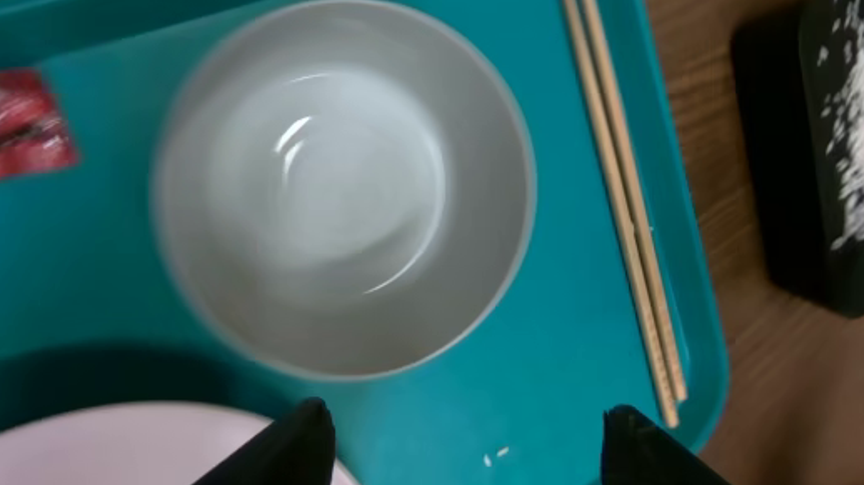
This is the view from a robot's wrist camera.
**Question:** in the photo, which way should the gripper shift sideways to get in line with the small white plate at x=74, y=474? Answer in JSON.
**Answer:** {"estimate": "left"}

**Question:** Is the teal tray at x=65, y=325 located right of the jaws in this frame? Answer in JSON.
**Answer:** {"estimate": false}

**Question:** Starting from the small white plate at x=74, y=474, which way in the image do you go to reach the teal tray at x=65, y=325: up or down? Answer in JSON.
**Answer:** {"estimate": "up"}

